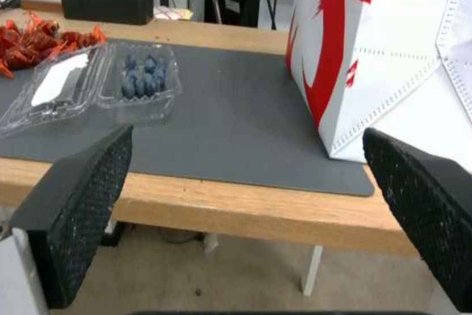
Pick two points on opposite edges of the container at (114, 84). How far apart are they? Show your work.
Physical span ≈ 22.2 cm
Endpoints: (18, 93), (179, 78)
Apparent span = √((179 − 18)² + (93 − 78)²) = 162 px
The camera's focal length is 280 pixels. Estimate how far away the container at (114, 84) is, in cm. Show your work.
Depth = focal length × physical span / apparent span = 280 × 22.2 / 162 = 38.4 cm
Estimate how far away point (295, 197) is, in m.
0.267
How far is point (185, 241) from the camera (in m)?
1.284
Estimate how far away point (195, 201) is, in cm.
25.3
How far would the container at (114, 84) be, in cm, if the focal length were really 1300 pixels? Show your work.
Depth = focal length × physical span / apparent span = 1300 × 22.2 / 162 = 178.1 cm
